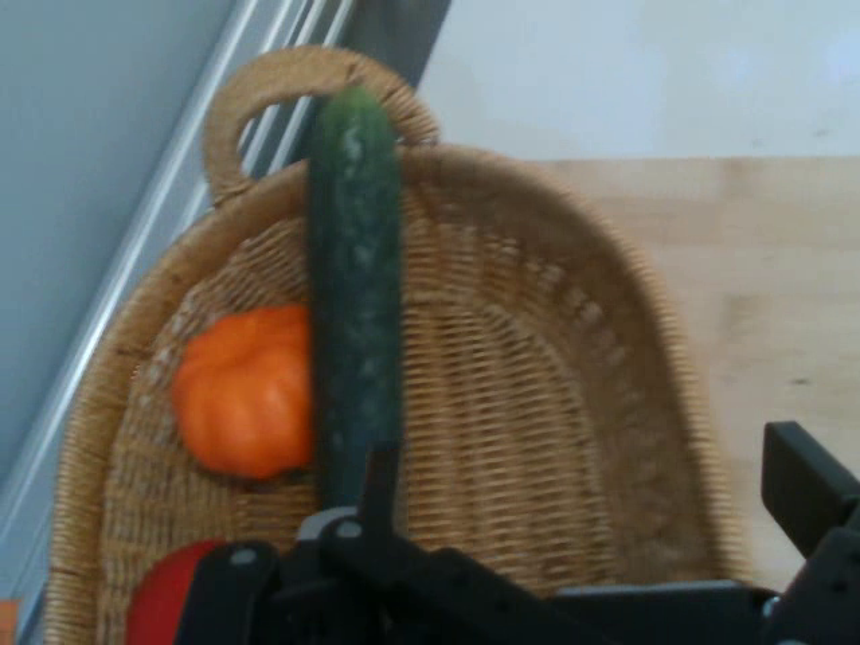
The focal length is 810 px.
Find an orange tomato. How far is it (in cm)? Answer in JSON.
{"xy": [239, 393], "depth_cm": 32.7}
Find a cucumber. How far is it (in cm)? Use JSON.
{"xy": [354, 167], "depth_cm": 30.7}
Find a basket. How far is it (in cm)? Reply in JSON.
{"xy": [562, 457], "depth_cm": 33.9}
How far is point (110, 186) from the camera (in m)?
0.539
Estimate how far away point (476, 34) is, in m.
0.441
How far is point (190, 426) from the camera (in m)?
0.334
